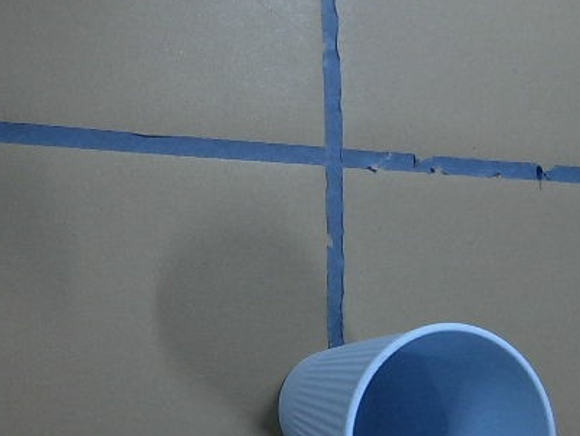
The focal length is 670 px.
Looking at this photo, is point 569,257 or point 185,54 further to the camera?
point 569,257

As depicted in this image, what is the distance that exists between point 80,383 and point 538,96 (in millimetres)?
298

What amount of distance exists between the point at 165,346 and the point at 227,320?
0.032m

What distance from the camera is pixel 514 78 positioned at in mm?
399

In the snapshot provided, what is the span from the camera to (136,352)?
1.004ft

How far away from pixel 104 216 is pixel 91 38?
8.7 centimetres

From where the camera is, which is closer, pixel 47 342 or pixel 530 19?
pixel 47 342

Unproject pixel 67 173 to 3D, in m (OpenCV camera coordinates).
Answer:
(-0.103, -0.021, 0.307)

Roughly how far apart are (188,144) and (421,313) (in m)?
0.149

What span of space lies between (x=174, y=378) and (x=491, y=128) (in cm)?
22.3

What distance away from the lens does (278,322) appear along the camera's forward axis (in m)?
0.331

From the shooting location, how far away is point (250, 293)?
328 millimetres

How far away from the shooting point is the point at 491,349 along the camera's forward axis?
253 millimetres

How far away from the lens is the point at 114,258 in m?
0.309

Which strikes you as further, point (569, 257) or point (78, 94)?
point (569, 257)

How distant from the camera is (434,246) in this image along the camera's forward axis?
1.200 feet

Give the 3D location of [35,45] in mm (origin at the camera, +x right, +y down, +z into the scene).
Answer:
(-119, -81, 311)

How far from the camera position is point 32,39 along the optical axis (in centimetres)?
31.1

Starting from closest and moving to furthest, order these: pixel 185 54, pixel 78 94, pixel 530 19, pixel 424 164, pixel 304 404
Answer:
pixel 304 404
pixel 78 94
pixel 185 54
pixel 424 164
pixel 530 19

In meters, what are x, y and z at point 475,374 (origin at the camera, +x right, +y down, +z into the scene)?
(0.073, 0.062, 0.271)

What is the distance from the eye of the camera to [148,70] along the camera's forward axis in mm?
327

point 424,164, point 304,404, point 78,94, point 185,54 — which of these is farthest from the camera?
point 424,164

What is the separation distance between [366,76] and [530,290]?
14.9 centimetres
